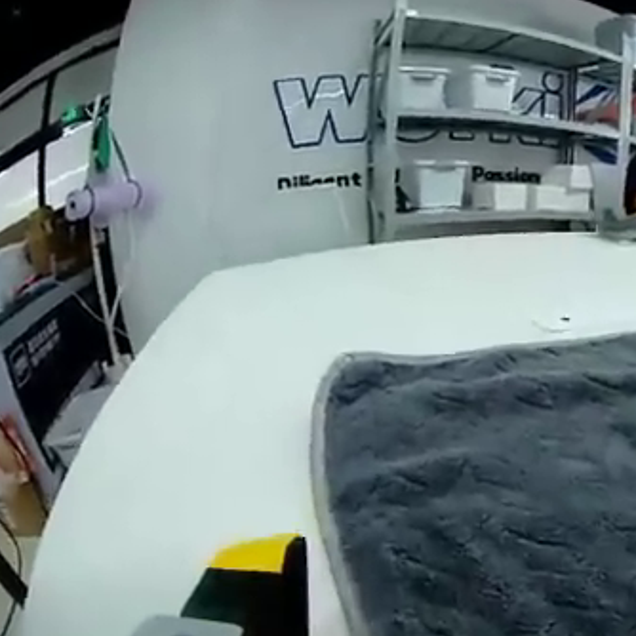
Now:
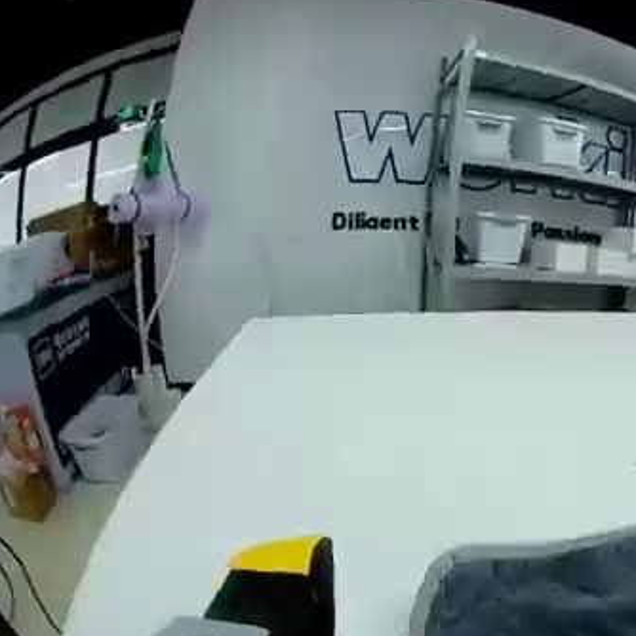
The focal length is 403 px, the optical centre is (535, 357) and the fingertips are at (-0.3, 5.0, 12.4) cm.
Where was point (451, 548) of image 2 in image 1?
[348, 352]
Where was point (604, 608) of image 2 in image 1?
[469, 386]
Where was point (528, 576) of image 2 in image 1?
[413, 376]
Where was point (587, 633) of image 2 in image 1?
[451, 401]
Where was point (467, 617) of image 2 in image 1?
[362, 400]
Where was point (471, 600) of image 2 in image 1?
[365, 385]
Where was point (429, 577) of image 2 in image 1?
[330, 370]
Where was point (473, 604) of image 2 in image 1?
[367, 389]
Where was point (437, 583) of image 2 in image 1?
[336, 372]
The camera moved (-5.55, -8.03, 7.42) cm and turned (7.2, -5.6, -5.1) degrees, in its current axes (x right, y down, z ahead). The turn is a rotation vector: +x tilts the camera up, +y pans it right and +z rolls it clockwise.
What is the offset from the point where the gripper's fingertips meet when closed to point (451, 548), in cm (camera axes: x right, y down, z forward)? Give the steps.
In image 1: (348, 352)
Lens distortion: too large to triangulate
Depth by eye ≈ 22.6 cm
Right of the camera ≈ -5.2 cm
Down from the camera ≈ 11.8 cm
From the fingertips = (right, down, depth) − fingertips = (-5.2, 11.8, 22.6) − (-0.3, 5.0, 12.4) = (-4.9, 6.8, 10.2) cm
Between the fingers? no
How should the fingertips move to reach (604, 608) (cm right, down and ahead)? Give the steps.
In image 1: (469, 386)
Lens distortion: too large to triangulate
Depth by eye ≈ 17.2 cm
Right of the camera ≈ 3.5 cm
Down from the camera ≈ 12.6 cm
From the fingertips = (right, down, depth) − fingertips = (3.5, 12.6, 17.2) − (-0.3, 5.0, 12.4) = (3.8, 7.6, 4.8) cm
Between the fingers? no
